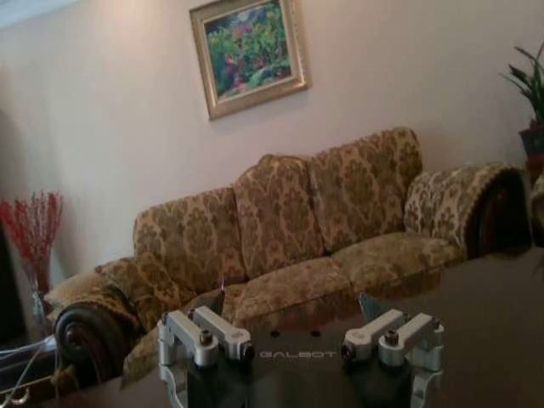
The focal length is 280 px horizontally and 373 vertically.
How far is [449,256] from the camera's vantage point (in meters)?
1.206

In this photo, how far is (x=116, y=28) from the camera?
2.141 metres

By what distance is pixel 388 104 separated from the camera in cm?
212.9

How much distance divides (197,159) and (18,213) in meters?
1.326

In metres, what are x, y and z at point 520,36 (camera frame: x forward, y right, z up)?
(2.091, 1.878, 0.993)

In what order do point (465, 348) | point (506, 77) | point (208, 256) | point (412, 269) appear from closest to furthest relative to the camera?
point (465, 348), point (412, 269), point (208, 256), point (506, 77)

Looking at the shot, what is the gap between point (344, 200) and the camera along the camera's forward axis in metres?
1.794

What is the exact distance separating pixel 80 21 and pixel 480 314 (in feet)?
9.241

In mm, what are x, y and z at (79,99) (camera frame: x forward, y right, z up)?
(2160, -1536, 651)

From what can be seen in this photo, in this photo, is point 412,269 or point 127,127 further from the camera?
point 127,127

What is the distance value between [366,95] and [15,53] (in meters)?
2.762

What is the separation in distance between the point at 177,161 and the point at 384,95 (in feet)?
5.449

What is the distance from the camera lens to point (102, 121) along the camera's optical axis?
2.160 meters

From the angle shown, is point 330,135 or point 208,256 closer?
point 208,256

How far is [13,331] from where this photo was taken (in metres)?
2.134

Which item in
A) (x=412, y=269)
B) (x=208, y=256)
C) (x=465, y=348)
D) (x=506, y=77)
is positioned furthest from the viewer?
(x=506, y=77)

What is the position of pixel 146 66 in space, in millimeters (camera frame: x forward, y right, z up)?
(2144, -997, 839)

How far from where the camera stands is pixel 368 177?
1806 mm

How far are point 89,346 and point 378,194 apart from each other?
171.3 cm

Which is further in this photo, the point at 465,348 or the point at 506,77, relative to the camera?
the point at 506,77

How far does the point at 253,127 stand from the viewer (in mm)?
2161

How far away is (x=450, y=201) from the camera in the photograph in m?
1.334

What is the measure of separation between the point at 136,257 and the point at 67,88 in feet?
4.438
